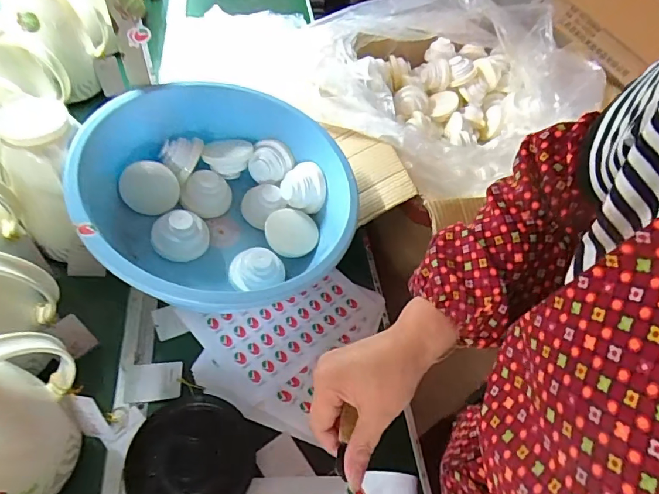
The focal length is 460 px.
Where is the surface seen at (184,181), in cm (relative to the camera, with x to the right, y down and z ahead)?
(-22.0, -10.0, 69.3)

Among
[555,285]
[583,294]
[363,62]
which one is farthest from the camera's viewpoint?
[363,62]

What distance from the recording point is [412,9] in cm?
113.1

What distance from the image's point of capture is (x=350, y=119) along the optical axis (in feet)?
2.709

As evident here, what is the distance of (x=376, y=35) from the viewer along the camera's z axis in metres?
1.086

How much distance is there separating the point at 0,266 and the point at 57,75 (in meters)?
0.440

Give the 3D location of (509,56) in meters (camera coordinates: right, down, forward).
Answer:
(0.459, -0.485, 1.162)

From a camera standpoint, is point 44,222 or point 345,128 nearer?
point 44,222

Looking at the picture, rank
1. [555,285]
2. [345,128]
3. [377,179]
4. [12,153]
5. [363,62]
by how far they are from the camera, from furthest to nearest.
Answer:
[363,62]
[345,128]
[377,179]
[12,153]
[555,285]

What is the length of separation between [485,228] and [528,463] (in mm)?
194

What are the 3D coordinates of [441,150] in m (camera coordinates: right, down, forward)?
(0.184, -0.160, 0.752)

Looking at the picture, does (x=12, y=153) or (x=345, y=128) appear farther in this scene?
(x=345, y=128)

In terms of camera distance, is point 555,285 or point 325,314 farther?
point 325,314

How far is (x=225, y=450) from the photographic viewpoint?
1.744 ft

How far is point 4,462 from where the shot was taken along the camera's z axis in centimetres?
41.8

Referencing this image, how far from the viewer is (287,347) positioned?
627 millimetres

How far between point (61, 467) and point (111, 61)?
78.8 centimetres

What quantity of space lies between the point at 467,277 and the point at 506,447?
0.139m

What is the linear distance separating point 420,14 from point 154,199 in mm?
832

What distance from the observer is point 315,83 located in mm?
883

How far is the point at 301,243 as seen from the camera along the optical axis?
0.695 metres

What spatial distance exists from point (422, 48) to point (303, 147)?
66.5cm

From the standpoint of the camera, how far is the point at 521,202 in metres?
0.378
